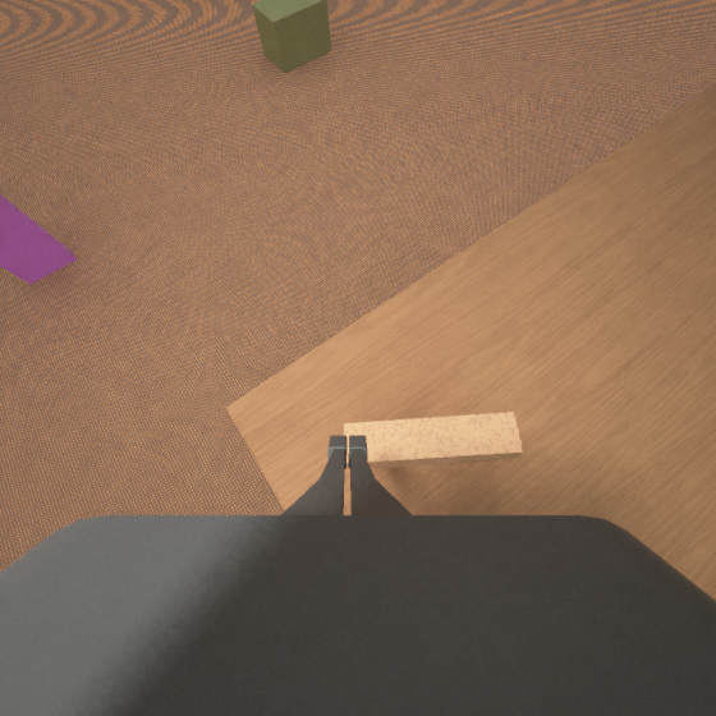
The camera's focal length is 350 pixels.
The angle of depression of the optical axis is 68°.
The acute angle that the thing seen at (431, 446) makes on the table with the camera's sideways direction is 3°.
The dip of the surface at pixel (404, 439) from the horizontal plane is 0°.
